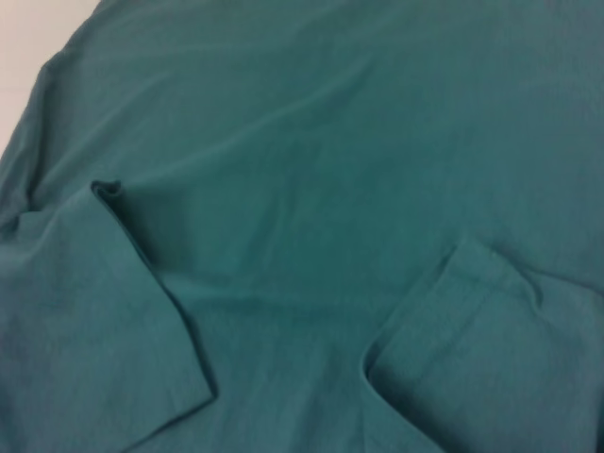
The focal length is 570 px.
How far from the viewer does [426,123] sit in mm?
327

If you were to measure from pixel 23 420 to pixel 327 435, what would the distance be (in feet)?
0.530

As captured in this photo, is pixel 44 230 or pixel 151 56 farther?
pixel 151 56

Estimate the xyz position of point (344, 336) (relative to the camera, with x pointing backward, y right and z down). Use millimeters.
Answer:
(-267, 17, 50)

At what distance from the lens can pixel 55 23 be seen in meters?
0.552

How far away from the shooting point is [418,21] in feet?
1.246

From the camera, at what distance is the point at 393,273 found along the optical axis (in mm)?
278

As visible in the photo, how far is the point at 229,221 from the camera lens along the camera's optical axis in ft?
1.088

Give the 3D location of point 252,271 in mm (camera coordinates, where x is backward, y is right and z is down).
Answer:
(-305, -30, 23)

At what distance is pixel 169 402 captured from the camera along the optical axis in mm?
277

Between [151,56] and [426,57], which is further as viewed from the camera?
[151,56]

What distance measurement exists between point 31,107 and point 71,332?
213 millimetres

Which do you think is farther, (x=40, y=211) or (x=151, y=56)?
(x=151, y=56)

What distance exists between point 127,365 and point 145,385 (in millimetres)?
17

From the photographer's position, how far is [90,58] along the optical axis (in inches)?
19.09

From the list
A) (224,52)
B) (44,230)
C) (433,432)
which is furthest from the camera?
(224,52)

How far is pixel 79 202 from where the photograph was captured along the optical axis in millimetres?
329

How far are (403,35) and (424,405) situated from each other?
0.798 ft

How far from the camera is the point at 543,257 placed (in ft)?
0.850

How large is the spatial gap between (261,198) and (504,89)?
0.493ft

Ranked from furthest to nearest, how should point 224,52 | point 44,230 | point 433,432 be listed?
point 224,52, point 44,230, point 433,432

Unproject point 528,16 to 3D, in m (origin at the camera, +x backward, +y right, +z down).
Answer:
(-0.350, 0.133, -0.129)

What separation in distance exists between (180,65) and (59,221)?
168 millimetres
